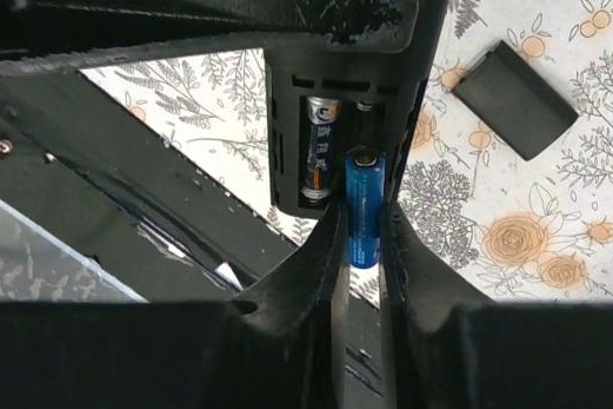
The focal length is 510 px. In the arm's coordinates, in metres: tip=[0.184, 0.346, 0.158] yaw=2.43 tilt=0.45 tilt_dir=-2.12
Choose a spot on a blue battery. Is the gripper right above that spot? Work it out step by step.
Blue battery: at (365, 208)
Spot straight below the gripper: (389, 67)
Gap right in the picture ≈ 0.002 m
Gap up in the picture ≈ 0.010 m, ignoring height (the point only appears below the landing spot because of the viewpoint)
Picture right, in the arm's axes = (cos(yaw), sin(yaw)) = (cos(2.43), sin(2.43)) = (-0.757, 0.653)
Picture up, in the arm's axes = (-sin(yaw), cos(yaw)) = (-0.653, -0.757)
Move = gap right * picture right + gap up * picture up = 0.002 * (-0.757, 0.653) + 0.010 * (-0.653, -0.757) = (-0.008, -0.006) m
Target = tip + move = (0.184, 0.346) + (-0.008, -0.006) = (0.176, 0.340) m
Length of the move = sqrt((-0.008)^2 + (-0.006)^2) = 0.010 m
Lined up (within 0.02 m)? 0.010 < 0.02, so yes
